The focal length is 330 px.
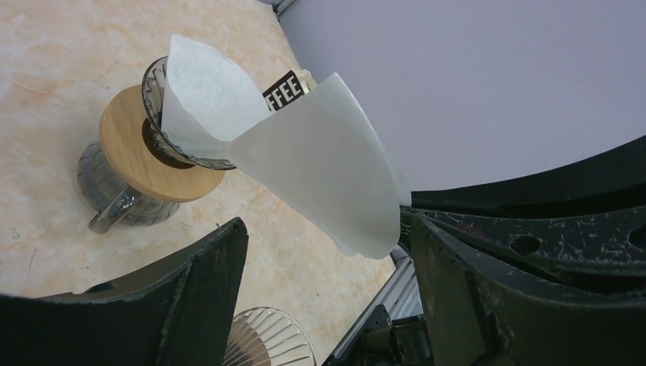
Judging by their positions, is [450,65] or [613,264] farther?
[450,65]

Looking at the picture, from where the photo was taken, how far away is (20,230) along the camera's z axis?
0.936 feet

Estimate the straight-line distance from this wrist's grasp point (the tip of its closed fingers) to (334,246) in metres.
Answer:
0.49

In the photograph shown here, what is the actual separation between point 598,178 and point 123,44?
1.720 ft

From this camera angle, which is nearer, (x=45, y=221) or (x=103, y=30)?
(x=45, y=221)

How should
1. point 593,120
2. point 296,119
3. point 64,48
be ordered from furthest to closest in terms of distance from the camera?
point 593,120
point 64,48
point 296,119

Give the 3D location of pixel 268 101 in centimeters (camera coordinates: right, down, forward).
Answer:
(-9.5, -12.9, 52.2)

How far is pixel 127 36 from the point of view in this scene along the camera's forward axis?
1.468ft

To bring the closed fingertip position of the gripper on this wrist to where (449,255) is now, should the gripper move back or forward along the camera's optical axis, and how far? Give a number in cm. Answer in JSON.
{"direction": "back", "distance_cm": 4.7}

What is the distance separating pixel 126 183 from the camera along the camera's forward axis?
299 millimetres

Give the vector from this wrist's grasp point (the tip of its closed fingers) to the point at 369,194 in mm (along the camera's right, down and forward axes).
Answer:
(19, -14, 1)

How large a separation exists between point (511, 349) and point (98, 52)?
50.7 cm

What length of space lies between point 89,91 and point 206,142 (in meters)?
0.24

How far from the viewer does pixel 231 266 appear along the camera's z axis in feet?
0.41

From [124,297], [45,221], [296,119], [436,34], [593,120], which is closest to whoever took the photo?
[124,297]

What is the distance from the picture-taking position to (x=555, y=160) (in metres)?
0.65

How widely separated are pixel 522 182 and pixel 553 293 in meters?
0.08

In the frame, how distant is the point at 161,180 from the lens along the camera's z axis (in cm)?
28.8

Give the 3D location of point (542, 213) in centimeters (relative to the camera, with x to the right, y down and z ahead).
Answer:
(8.2, 1.2, 12.5)

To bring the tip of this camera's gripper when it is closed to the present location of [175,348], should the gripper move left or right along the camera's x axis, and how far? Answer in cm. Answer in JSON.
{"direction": "left", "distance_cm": 3.7}

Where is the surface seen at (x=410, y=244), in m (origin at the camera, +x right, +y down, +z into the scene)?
(0.037, 0.028, 0.150)

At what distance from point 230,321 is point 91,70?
1.339 ft

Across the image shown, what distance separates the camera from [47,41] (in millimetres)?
364

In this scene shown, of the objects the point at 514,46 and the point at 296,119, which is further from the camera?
the point at 514,46

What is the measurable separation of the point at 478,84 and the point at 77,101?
2.247 feet

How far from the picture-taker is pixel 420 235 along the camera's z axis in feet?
0.43

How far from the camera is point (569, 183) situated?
0.12 m
